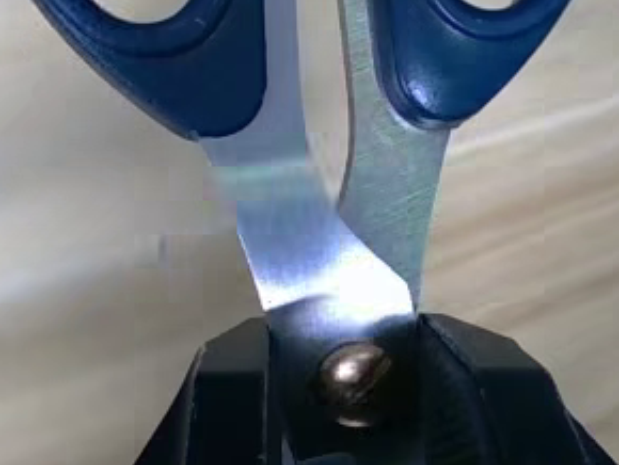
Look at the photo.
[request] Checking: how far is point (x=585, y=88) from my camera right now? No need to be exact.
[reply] roughly 0.25 meters
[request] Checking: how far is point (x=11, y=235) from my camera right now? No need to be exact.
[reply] roughly 0.20 meters
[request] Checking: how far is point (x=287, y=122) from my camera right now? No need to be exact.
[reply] roughly 0.09 meters
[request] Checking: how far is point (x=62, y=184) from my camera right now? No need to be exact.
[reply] roughly 0.21 meters
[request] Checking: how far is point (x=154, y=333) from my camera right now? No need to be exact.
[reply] roughly 0.19 meters
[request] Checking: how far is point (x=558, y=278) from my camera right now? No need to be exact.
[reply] roughly 0.22 meters
